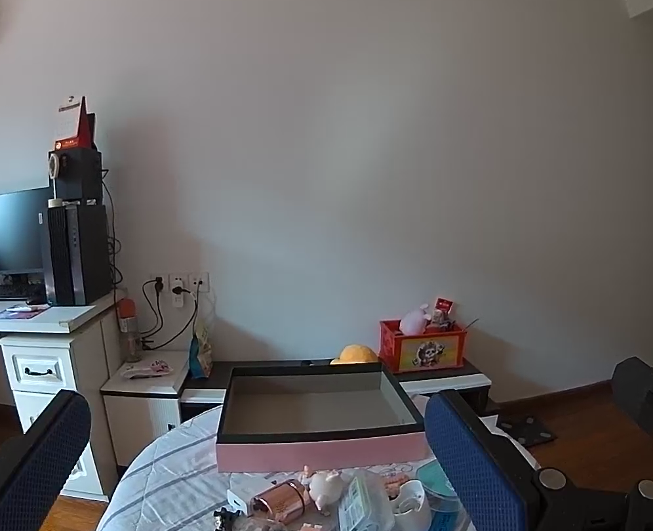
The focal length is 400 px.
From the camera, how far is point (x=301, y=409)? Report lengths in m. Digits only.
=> 0.65
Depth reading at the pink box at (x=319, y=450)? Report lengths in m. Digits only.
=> 0.49
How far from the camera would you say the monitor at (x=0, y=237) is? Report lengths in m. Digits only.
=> 1.32
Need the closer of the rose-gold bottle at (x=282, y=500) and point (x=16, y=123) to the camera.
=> rose-gold bottle at (x=282, y=500)
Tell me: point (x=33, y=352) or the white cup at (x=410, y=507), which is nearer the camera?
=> white cup at (x=410, y=507)
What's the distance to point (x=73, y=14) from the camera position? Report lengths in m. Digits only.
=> 1.40
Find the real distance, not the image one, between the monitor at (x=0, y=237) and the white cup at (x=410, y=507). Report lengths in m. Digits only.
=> 1.81
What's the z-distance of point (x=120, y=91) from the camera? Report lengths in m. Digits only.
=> 1.49
